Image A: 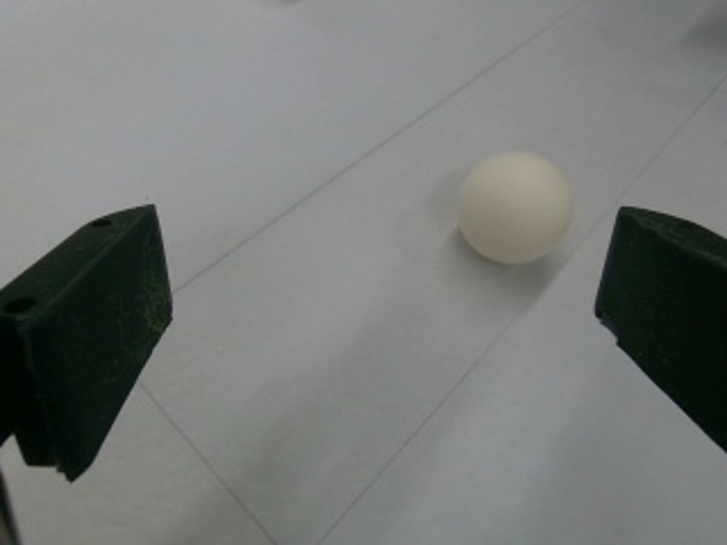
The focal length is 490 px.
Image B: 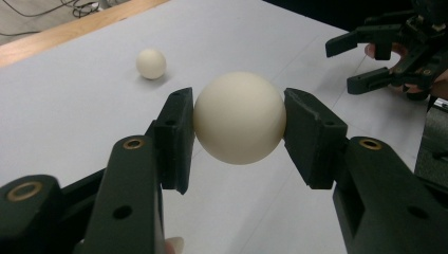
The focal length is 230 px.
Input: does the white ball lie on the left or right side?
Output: left
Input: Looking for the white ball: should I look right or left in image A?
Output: right
